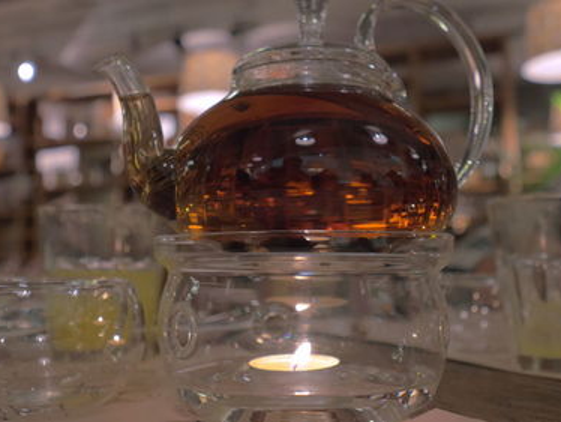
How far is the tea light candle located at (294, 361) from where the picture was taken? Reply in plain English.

Measured from the camera, the tea light candle located at (294, 361) is 15.5 in away.

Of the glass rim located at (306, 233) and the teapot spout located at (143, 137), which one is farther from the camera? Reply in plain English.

When the teapot spout located at (143, 137) and the glass rim located at (306, 233) are compared by camera distance, the farther is the teapot spout.

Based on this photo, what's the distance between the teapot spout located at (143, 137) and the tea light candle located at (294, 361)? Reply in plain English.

The tea light candle located at (294, 361) lies at a distance from the teapot spout located at (143, 137) of about 4.4 in.

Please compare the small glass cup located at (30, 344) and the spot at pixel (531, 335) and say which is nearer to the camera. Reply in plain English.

Depth-wise, of the small glass cup located at (30, 344) and the spot at pixel (531, 335), the nearer is the small glass cup located at (30, 344).

